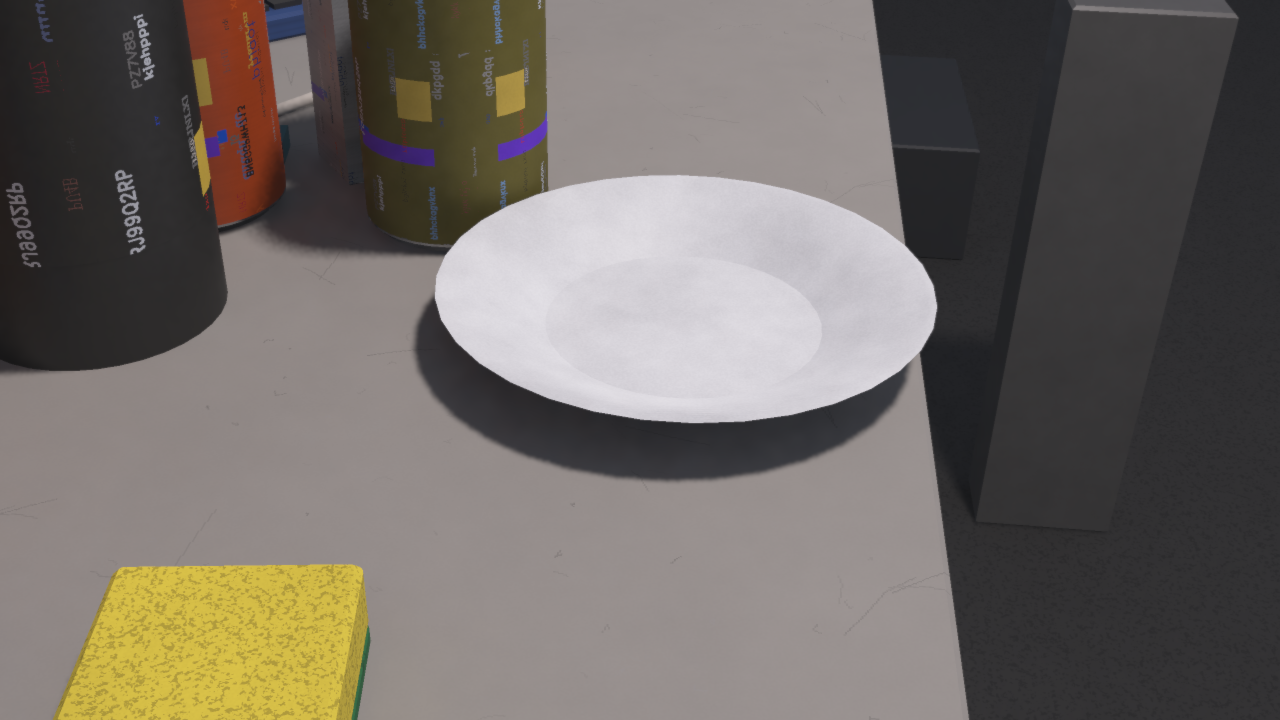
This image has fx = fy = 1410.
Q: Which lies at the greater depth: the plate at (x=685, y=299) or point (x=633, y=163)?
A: point (x=633, y=163)
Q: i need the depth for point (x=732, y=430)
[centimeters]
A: 45.5 cm
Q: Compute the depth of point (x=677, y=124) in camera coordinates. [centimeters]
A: 66.6 cm
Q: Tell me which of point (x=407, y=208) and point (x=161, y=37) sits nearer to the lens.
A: point (x=161, y=37)
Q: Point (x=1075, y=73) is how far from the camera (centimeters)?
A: 157.0 cm
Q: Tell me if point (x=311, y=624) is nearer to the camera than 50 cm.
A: yep
